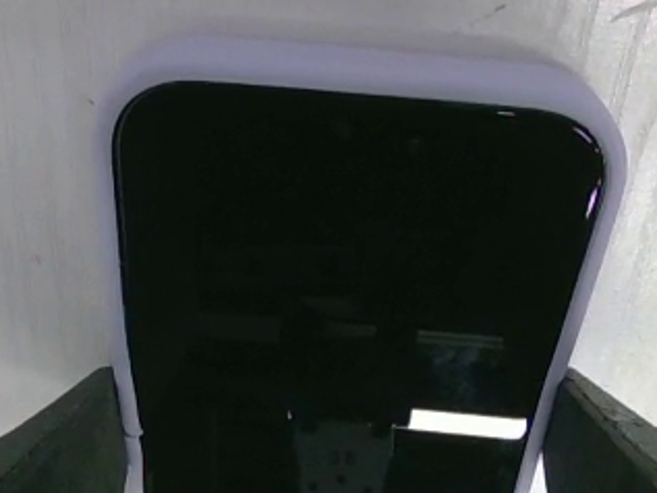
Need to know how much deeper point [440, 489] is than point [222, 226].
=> Approximately 2.7 cm.
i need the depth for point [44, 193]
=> Approximately 12.9 cm.
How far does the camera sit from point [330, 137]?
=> Approximately 11.0 cm.
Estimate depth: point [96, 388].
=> Approximately 12.9 cm.
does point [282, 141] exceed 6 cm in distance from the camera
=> Yes.
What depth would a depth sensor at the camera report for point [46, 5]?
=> Approximately 11.3 cm.
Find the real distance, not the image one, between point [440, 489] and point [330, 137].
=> Approximately 7.0 cm.
